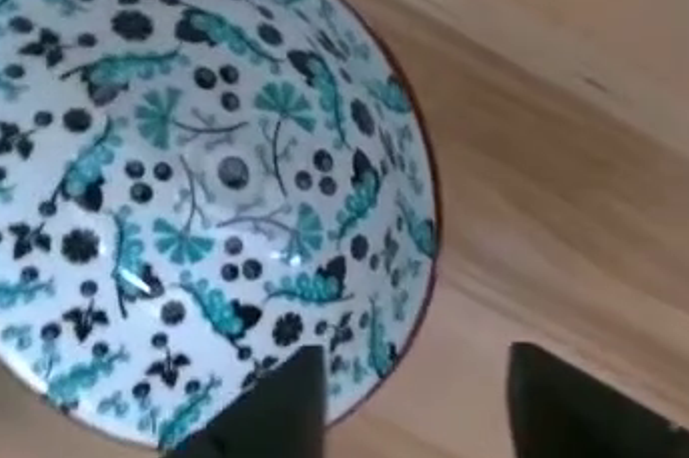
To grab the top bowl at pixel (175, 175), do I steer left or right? Left for the top bowl at pixel (175, 175).
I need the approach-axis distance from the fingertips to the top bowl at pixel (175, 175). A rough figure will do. Looks like 8 centimetres.
